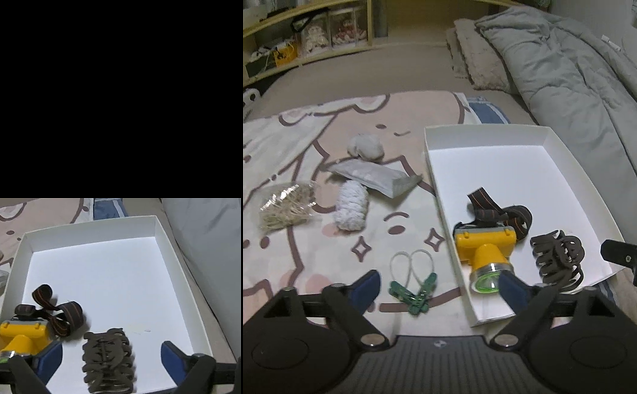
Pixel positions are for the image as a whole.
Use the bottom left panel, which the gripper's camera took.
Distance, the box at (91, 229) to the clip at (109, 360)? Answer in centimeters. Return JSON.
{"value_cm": 27.4}
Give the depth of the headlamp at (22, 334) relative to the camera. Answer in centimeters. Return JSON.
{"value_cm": 26.1}
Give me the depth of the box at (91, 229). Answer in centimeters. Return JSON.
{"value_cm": 41.4}
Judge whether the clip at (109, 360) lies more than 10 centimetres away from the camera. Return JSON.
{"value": true}
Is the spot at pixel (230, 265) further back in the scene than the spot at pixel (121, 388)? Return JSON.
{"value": true}
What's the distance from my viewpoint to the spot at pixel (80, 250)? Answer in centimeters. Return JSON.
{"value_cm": 42.5}
